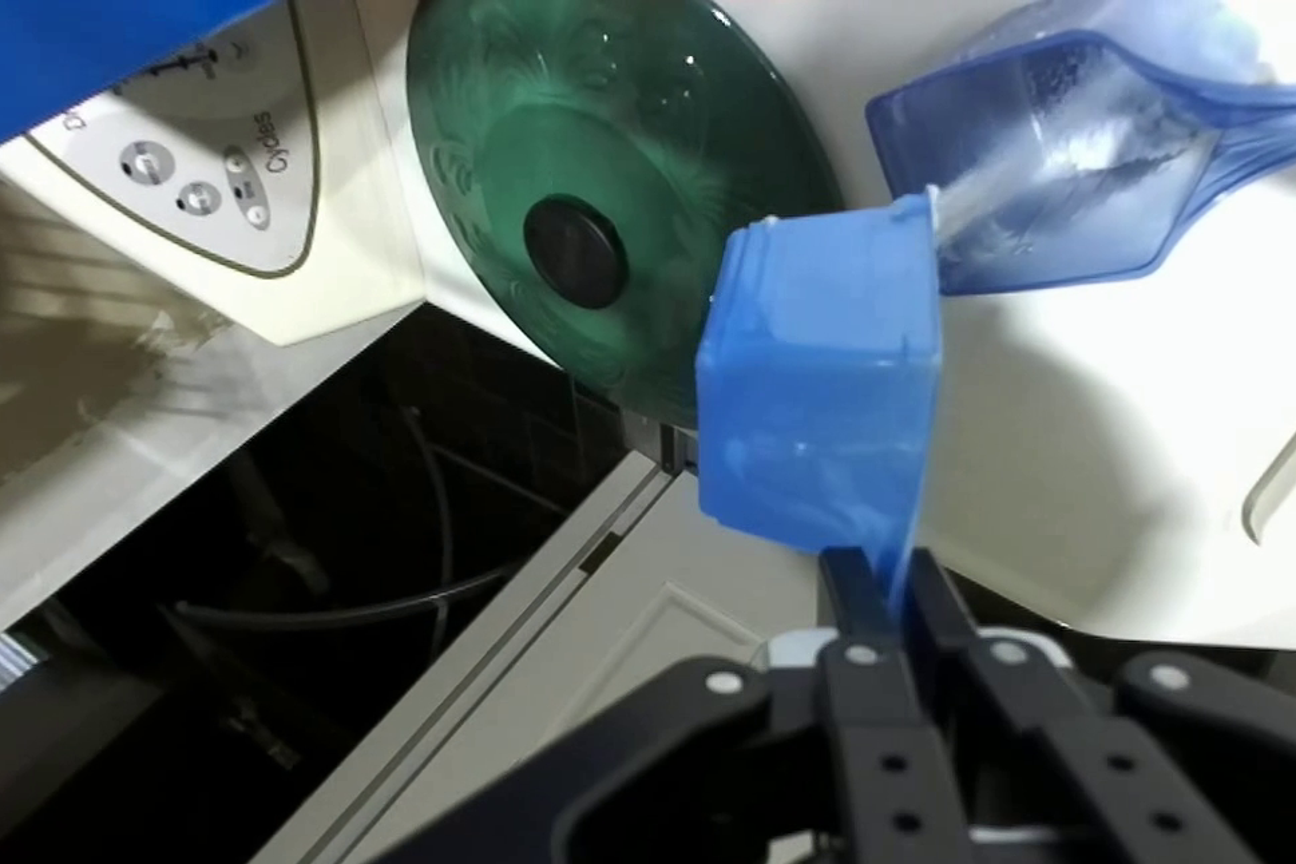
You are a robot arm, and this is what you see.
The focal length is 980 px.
> Swinging the camera right or left: which one points it more at the pale stream?
(1) right
(2) left
1
> If the pale stream swapped spots with whatever lies at the centre of the frame, would the pale stream head left or right?
(1) right
(2) left
2
